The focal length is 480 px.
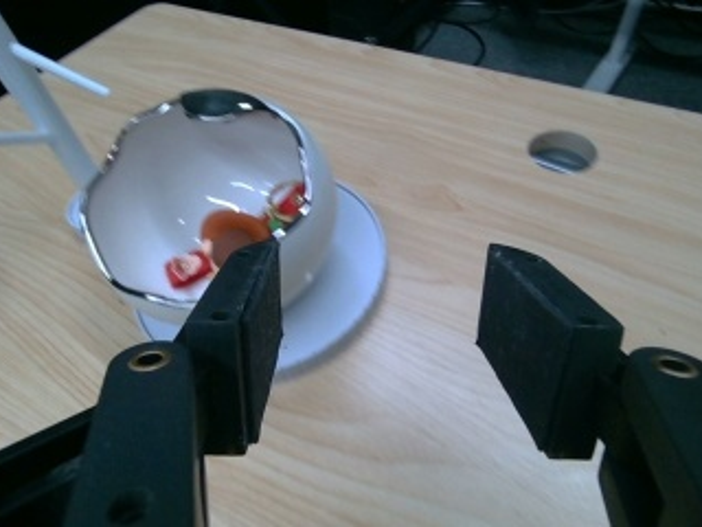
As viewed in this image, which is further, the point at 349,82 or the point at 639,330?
the point at 349,82

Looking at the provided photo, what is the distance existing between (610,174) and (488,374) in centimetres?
18.7

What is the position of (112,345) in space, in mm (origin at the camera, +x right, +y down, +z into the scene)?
(-151, 52, 300)

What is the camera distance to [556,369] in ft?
0.249

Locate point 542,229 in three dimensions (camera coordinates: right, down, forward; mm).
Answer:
(129, -23, 322)

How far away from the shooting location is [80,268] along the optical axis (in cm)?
34.3

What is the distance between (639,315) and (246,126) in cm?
25.2

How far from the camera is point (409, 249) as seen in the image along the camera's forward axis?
1.059 ft

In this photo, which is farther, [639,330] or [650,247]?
[650,247]

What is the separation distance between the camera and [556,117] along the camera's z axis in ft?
1.280

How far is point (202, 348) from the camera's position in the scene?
7.3cm

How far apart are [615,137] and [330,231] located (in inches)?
10.08

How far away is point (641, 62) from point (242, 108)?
5.719 ft

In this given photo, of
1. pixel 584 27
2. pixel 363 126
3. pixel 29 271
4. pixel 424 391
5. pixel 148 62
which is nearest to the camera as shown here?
pixel 424 391

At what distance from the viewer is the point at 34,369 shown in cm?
29.5

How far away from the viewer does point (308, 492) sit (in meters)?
0.236

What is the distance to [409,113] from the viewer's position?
41.3 centimetres
